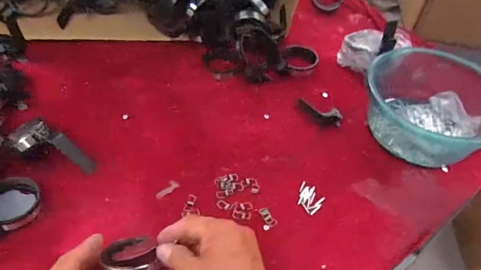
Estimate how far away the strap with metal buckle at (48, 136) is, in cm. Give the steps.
Endpoints: (6, 137), (96, 163)
Actual size: about 12.8 cm
Size in the image = sqrt((96 - 6)^2 + (163 - 137)^2) = 94 px
Focal length: about 380 px
Distance from the camera = focal length * actual size / size in the image = 380 * 12.8 / 94 = 51.7 cm
